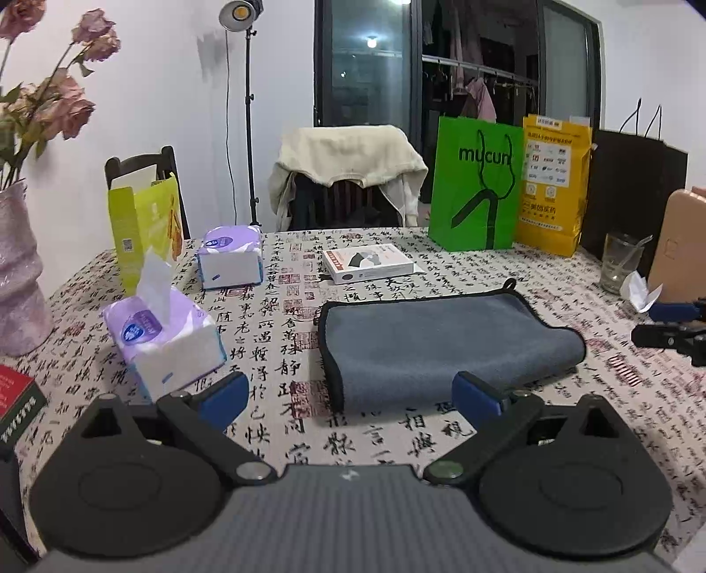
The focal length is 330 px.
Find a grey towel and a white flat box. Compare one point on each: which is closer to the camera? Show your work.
Grey towel: pixel (441, 348), depth ~ 34.4 cm
White flat box: pixel (368, 262), depth ~ 52.7 cm
Comparison: 34.4 < 52.7
Closer: grey towel
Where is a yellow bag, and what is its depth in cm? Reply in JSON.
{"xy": [553, 181], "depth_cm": 58.8}
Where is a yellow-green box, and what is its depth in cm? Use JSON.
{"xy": [145, 225], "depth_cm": 41.3}
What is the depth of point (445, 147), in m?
0.588
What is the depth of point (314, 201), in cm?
138.8
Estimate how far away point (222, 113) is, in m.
1.431
